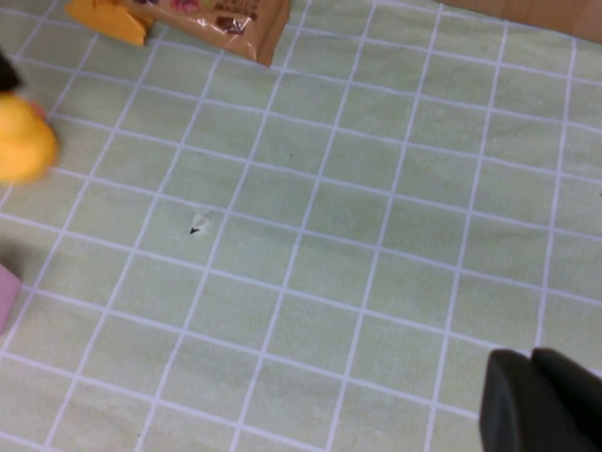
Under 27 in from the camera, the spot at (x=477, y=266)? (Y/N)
Y

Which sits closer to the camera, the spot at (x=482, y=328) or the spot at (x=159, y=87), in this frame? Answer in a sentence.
Of the spot at (x=159, y=87) and the spot at (x=482, y=328), the one nearer the lens is the spot at (x=482, y=328).

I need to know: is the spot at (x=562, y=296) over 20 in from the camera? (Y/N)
N

